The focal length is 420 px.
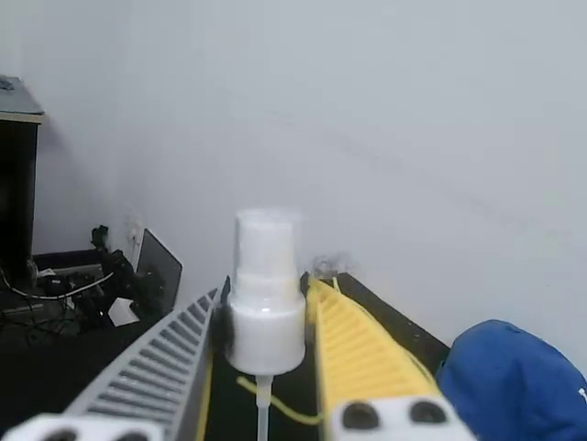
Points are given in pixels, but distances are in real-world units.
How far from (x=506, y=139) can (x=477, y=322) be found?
0.935 feet

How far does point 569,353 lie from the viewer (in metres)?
0.575

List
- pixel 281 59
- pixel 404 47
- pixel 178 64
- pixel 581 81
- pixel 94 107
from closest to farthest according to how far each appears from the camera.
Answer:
1. pixel 581 81
2. pixel 404 47
3. pixel 281 59
4. pixel 178 64
5. pixel 94 107

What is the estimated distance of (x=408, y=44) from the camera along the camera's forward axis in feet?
2.292

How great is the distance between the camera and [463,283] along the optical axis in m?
0.672

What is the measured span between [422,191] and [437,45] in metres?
0.233

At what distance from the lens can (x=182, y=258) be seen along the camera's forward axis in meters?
1.287

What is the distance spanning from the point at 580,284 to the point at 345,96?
0.490 meters

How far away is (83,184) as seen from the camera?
5.450 ft

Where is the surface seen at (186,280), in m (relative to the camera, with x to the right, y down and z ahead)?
(-0.295, 0.201, 1.274)

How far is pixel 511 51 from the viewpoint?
1.924 feet

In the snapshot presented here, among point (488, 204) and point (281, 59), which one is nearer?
point (488, 204)

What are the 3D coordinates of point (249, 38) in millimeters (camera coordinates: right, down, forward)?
(-81, -416, 988)

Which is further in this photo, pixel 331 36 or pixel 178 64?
pixel 178 64

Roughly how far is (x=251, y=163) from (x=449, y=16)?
0.534 m

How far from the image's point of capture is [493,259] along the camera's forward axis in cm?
63.6

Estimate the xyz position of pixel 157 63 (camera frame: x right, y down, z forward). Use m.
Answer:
(-0.389, -0.465, 1.294)

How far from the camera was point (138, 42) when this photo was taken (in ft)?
4.476

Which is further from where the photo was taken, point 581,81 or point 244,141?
point 244,141

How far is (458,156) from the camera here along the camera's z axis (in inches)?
25.96

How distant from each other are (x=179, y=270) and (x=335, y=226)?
65.2 centimetres

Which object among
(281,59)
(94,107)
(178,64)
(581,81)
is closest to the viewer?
(581,81)

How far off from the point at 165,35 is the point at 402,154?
873 millimetres
